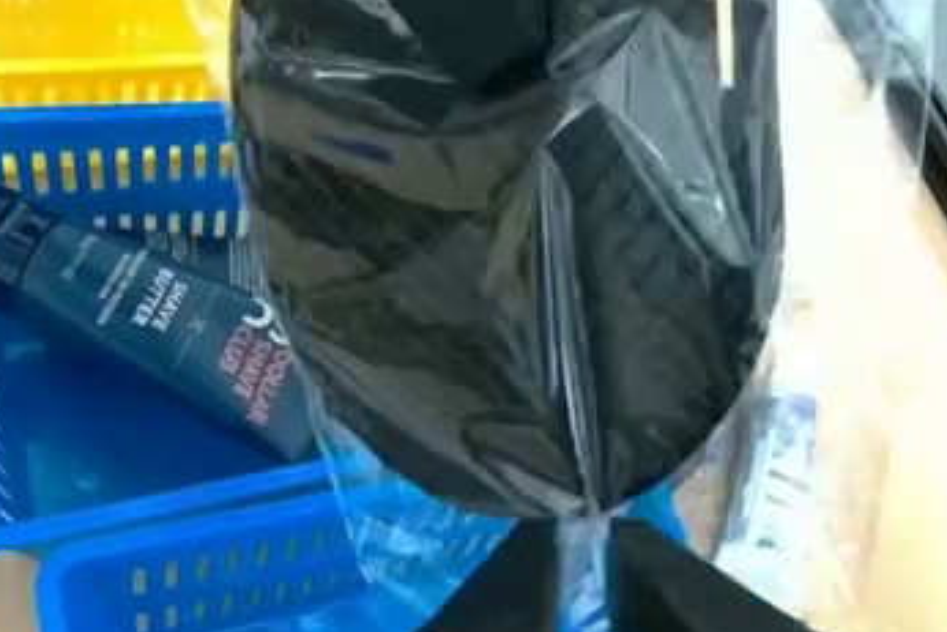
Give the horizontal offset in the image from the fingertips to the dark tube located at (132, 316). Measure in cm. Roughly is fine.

Left by 10 centimetres.

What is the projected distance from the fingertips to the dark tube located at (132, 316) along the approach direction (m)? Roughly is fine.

0.11 metres.

